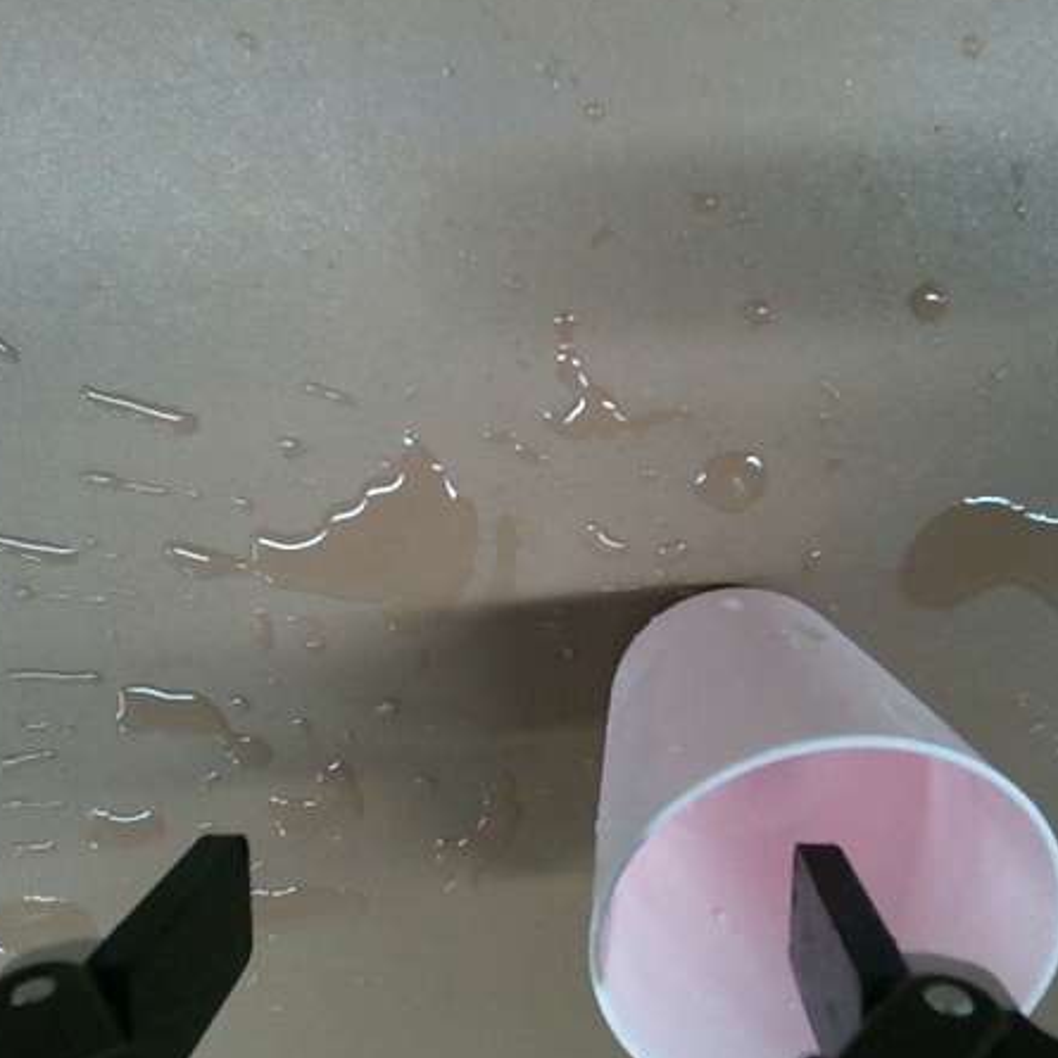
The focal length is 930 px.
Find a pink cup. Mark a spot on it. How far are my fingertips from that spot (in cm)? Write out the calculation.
Where the fingertips would meet: pixel (522, 893), depth ≈ 16.4 cm
Pink cup: pixel (759, 738), depth ≈ 14.2 cm
Ahead = object depth - fingertip depth = 14.2 - 16.4 = -2.2 cm
Right of the fingertips ≈ 3.8 cm
Down from the fingertips ≈ -3.3 cm
Total distance = sqrt(ahead^2 + right^2 + down^2) = sqrt((-2.2)^2 + 3.8^2 + (-3.3)^2) = 5.5 cm
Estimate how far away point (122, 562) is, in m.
0.21
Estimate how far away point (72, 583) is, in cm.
20.9
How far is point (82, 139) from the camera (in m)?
0.18
